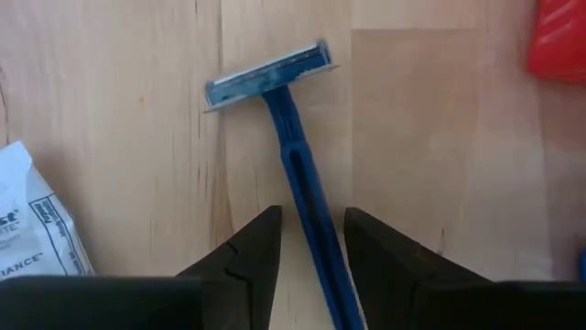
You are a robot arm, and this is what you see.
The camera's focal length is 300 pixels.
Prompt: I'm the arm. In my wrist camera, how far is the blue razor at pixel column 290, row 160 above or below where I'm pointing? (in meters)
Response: Up: 0.022 m.

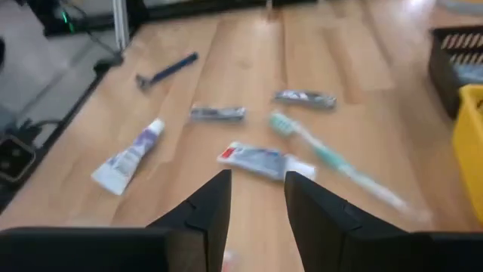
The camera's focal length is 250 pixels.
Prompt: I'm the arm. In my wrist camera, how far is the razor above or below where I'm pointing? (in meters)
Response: Up: 0.016 m.

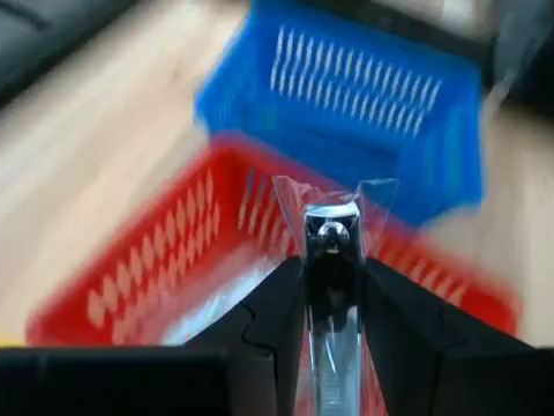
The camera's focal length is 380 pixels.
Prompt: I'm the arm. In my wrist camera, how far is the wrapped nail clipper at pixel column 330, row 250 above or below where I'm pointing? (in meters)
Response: Up: 0.014 m.

